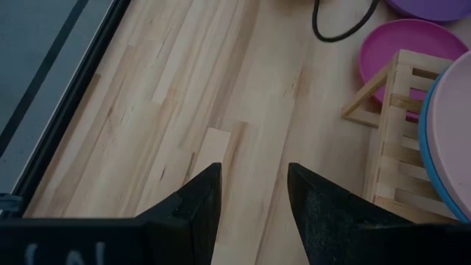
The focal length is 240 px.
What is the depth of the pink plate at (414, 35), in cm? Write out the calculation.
Real size ≈ 17.2 cm
Opposite edges: (360, 56), (452, 33)
Apparent size = √((452 - 360)² + (56 - 33)²) = 95 px
Distance = focal length × real size / apparent size = 240 × 17.2 / 95 = 43.5 cm
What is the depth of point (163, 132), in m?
0.422
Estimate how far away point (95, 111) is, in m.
0.439
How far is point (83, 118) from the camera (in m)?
0.436
